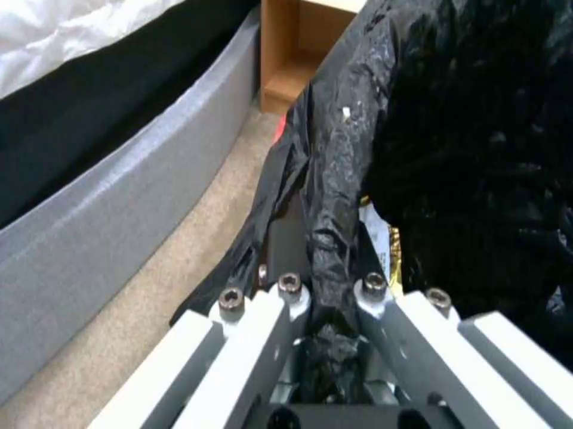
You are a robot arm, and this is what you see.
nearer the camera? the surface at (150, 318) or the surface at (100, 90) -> the surface at (100, 90)
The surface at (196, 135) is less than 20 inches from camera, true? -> no
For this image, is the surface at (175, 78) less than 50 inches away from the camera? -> yes
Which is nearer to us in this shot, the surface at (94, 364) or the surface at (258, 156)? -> the surface at (94, 364)
